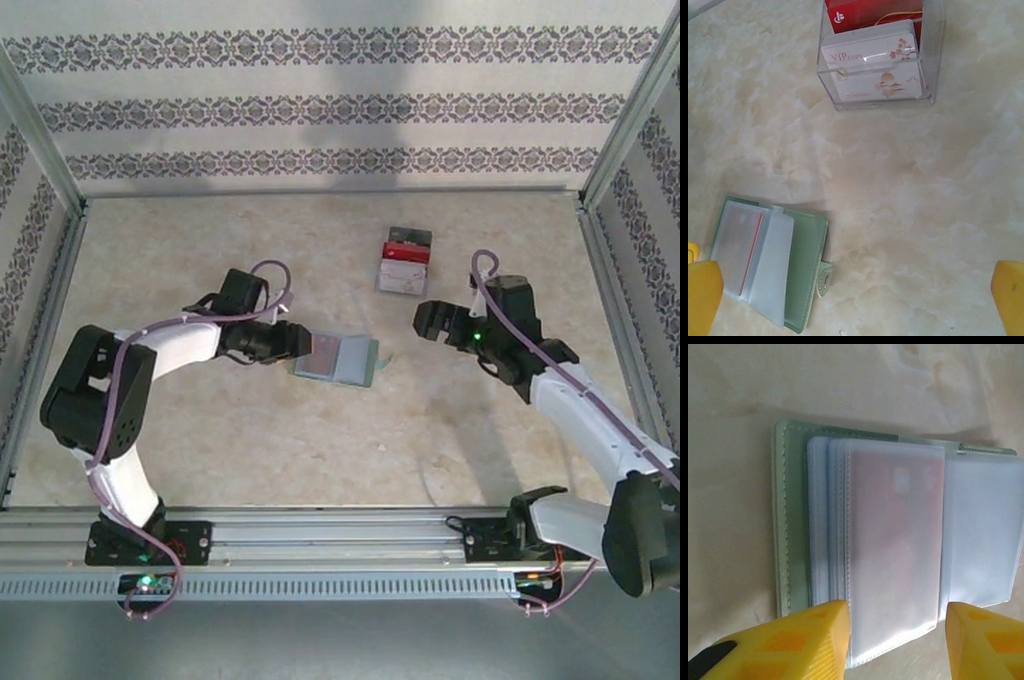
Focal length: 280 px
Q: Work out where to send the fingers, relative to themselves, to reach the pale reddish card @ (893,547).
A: Move 2 mm left, 5 mm up and 35 mm forward.
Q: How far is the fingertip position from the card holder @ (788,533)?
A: approx 49 mm
